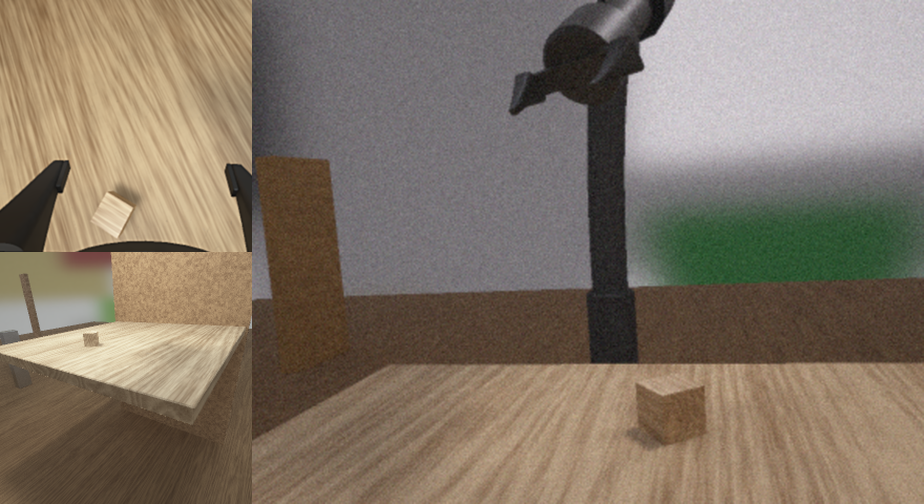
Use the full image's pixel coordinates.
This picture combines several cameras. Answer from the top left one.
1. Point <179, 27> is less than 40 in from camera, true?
yes
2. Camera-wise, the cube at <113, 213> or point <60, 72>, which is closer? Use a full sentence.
In this photo, of the cube at <113, 213> and point <60, 72>, the one closer to the camera is the cube at <113, 213>.
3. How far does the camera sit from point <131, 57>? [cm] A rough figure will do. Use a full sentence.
From where the picture was taken, point <131, 57> is about 44 cm away.
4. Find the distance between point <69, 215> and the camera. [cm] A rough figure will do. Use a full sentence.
Looking through the camera, point <69, 215> is about 41 cm away.
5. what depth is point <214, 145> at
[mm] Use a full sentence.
Measured from the camera, point <214, 145> is 392 mm away.
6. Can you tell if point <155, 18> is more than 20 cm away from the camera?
yes
